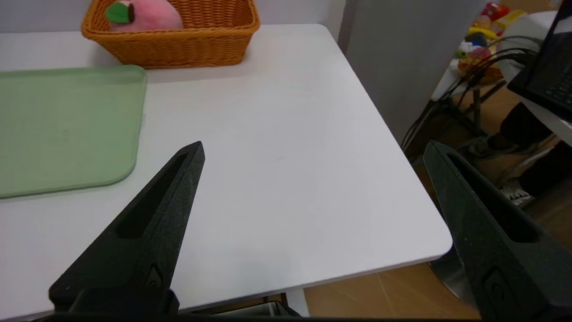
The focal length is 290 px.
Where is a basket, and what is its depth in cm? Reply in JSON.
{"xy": [193, 46], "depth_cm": 51.1}
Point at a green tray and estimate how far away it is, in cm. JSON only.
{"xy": [72, 108], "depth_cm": 45.9}
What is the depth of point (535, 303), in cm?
6.2
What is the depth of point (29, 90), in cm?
47.7
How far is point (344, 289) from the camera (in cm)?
102.1
